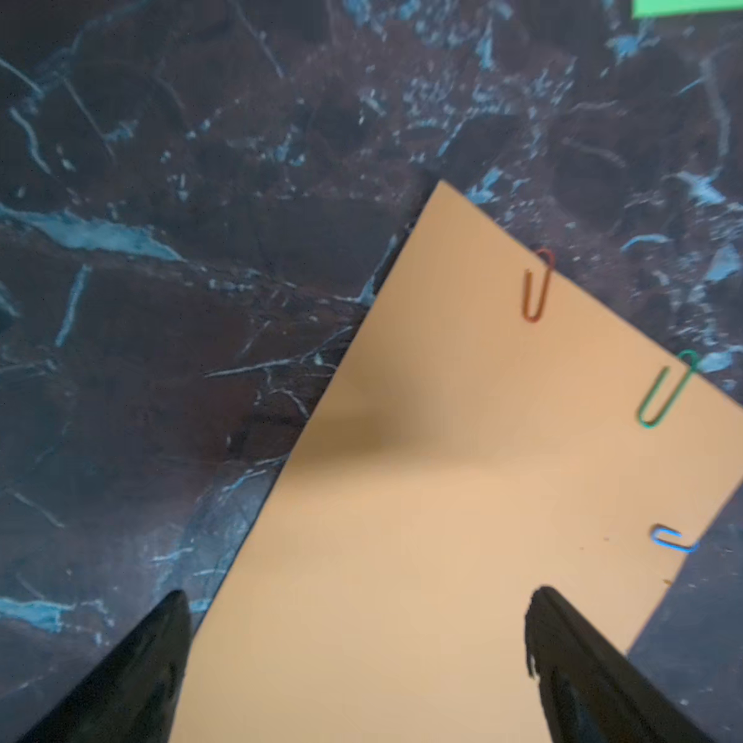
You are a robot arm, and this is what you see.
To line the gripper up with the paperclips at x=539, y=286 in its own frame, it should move 5.7 cm to the right and 5.0 cm up.
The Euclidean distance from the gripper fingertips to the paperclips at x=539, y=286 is 10.1 cm.
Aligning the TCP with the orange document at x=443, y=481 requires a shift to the right.
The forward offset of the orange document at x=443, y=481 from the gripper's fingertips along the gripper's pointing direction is 4.5 cm.
